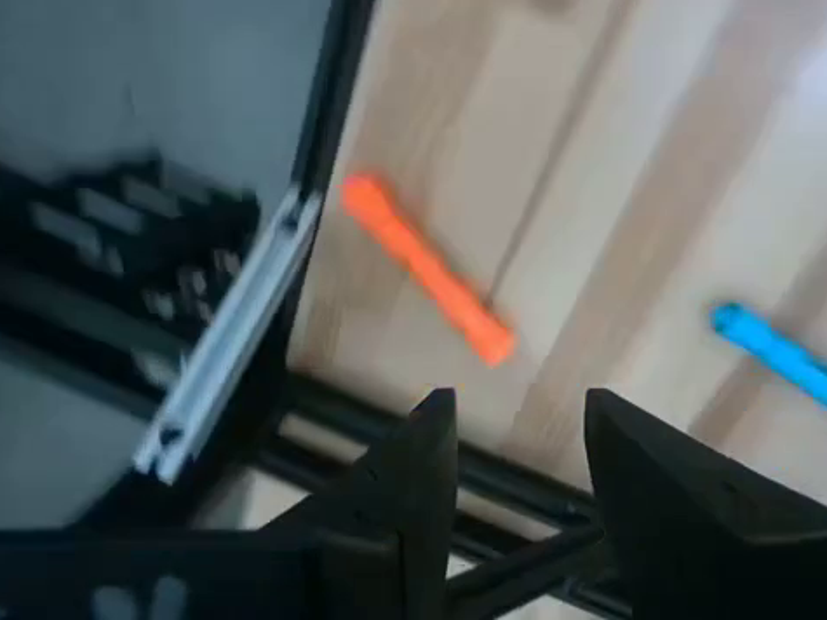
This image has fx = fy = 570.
(1) If the photo is revealed on screen with a downward wipe, which of the orange marker at [366, 201] or the blue marker at [737, 323] shows up first?
Solution: the orange marker
(2) If someone who confuses left with right were asked to point at the object on the right here, which would they point at, the blue marker at [737, 323] or the orange marker at [366, 201]?
Solution: the orange marker
(3) If I want to set a napkin beside the blue marker at [737, 323] on the side facing the orange marker at [366, 201], which side of the blue marker at [737, 323] is that in the image, left or right?
Solution: left
(4) Sliding a ruler held flat across the picture from its top edge downward, which of the blue marker at [737, 323] or the orange marker at [366, 201] does the ruler reach first?
Solution: the orange marker
